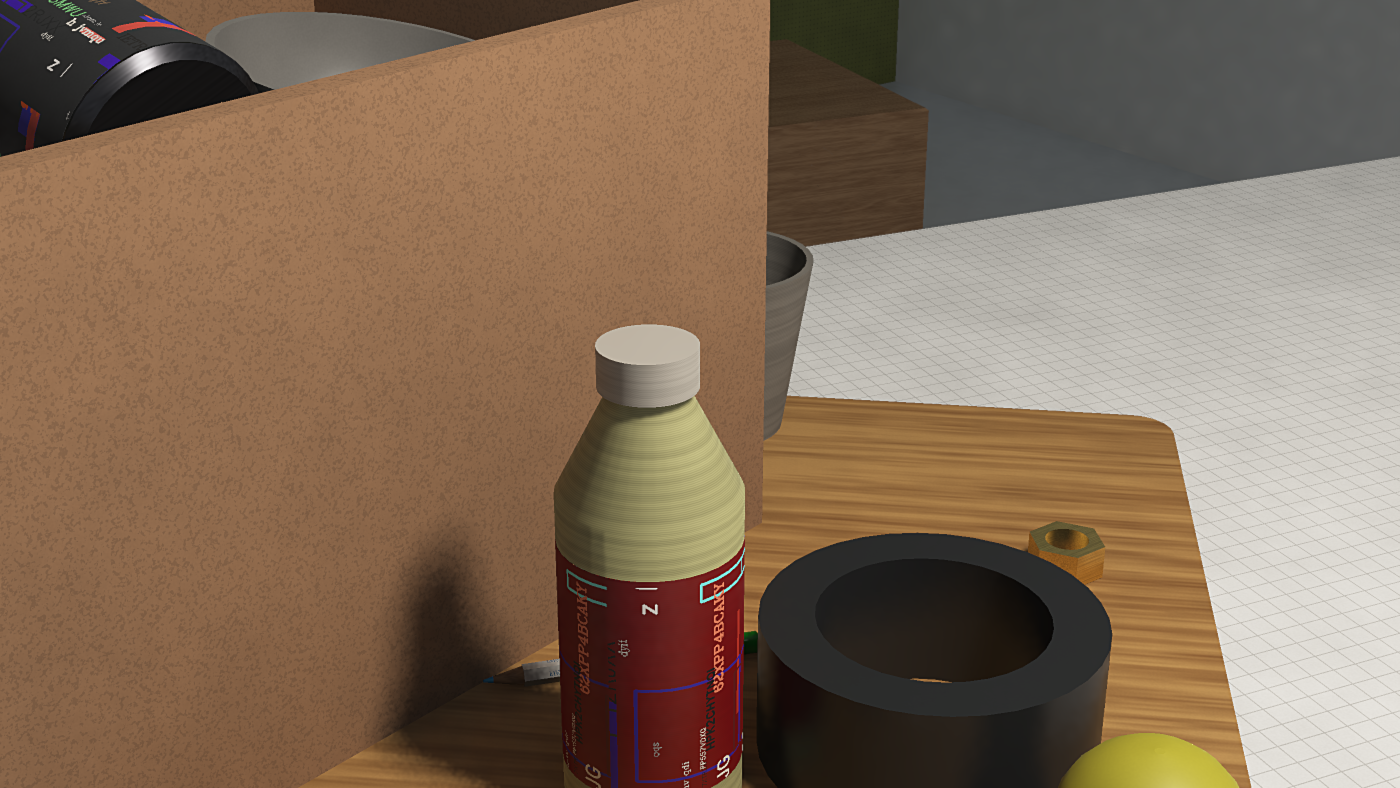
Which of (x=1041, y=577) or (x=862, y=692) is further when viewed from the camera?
(x=1041, y=577)

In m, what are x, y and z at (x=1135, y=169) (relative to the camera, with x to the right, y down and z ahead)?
(0.855, -0.441, 3.645)

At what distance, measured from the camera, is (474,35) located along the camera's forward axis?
758 mm

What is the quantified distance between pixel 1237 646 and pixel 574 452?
27.3 centimetres

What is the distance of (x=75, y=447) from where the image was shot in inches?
19.42

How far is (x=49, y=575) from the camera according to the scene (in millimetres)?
498

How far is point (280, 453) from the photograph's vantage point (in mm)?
548

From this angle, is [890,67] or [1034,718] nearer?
[1034,718]

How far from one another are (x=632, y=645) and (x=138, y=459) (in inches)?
5.83

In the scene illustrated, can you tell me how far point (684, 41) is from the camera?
0.637 metres

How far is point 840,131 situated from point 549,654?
7.418 feet

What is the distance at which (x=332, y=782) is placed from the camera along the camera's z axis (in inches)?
23.39

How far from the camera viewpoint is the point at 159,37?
0.571 metres

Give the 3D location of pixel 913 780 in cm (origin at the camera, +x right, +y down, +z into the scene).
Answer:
(6.4, 11.5, 55.4)

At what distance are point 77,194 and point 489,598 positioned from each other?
222 millimetres

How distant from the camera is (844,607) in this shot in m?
0.625

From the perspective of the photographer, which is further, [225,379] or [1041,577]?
[1041,577]
